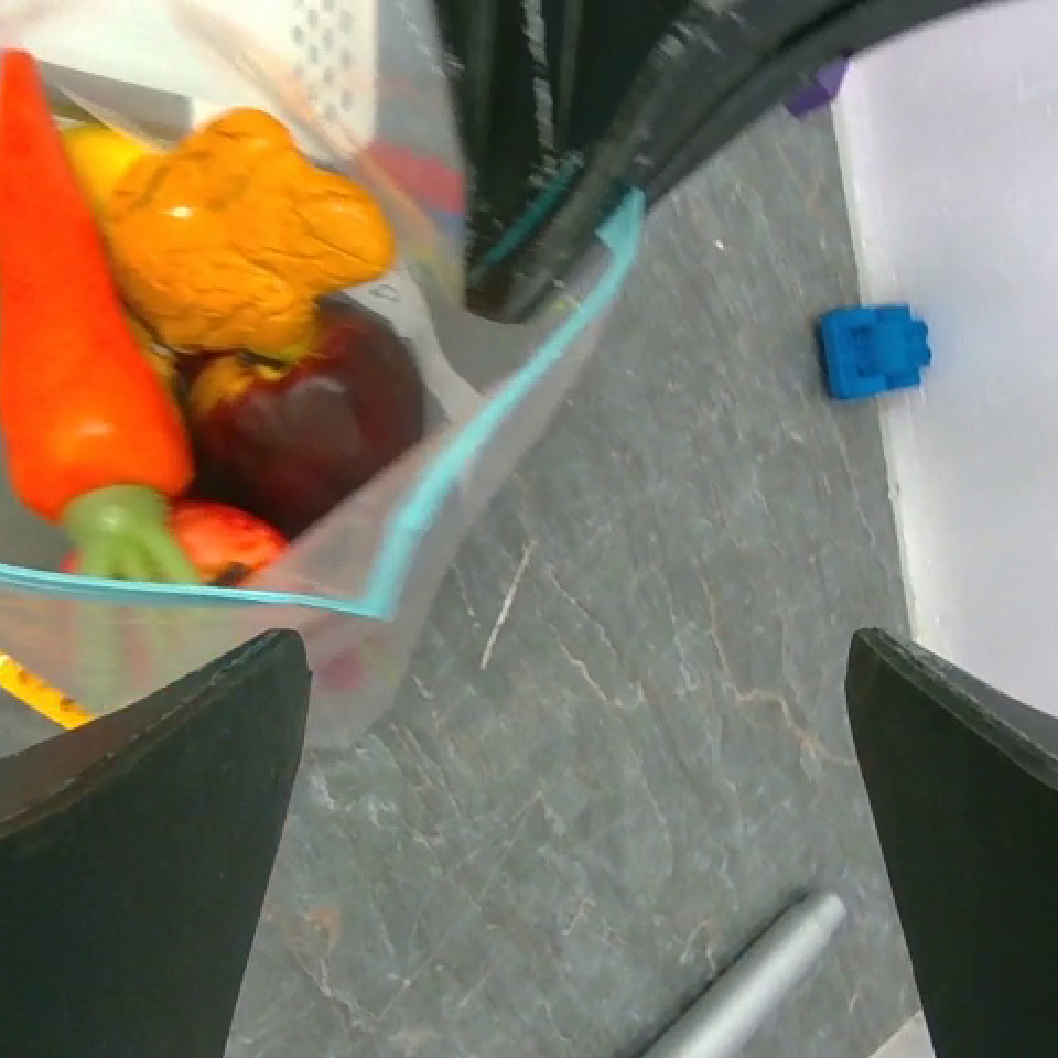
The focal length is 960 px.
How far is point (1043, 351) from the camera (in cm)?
58.1
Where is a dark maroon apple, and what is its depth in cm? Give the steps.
Position in the image: (305, 424)
Opposite edges: (222, 474), (396, 336)
Size in pixels = √((396 - 222)² + (474 - 336)²) = 222 px
Physical size ≈ 6.4 cm
Distance = focal length · physical size / size in pixels = 960 · 6.4 / 222 = 27.7 cm
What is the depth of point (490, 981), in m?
0.469
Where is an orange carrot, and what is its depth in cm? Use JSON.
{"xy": [98, 452], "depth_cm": 22.6}
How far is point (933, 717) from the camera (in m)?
0.113
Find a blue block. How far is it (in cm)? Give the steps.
Position in the image: (871, 336)
Opposite edges: (868, 308), (881, 391)
Size in pixels = √((881 - 868)² + (391 - 308)²) = 84 px
Physical size ≈ 5.3 cm
Distance = focal length · physical size / size in pixels = 960 · 5.3 / 84 = 60.6 cm
